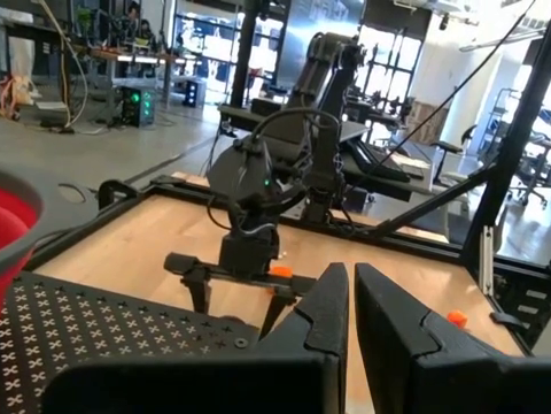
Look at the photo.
Q: How far are the surface at (382, 361) and the surface at (116, 98) from each other? Report lengths in inches.
A: 220.0
Q: which of the surface at (413, 359) and the surface at (303, 113) does the camera see from farther away
A: surface at (303, 113)
Q: What depth would a depth sensor at the camera report for the surface at (352, 162)? Report lengths in inches.
A: 48.9
Q: Guess how far the surface at (245, 169) is from the lens. Report lengths in inches.
A: 16.1
Q: What's the distance from my viewpoint to the surface at (382, 361)? Report lengths in inches.
A: 2.9
Q: What's the range from the camera to the surface at (116, 98)? Report lengths in inches.
A: 199.2
Q: how far away is the surface at (302, 221) from the camera in this shot
Report lengths in inches.
A: 33.1
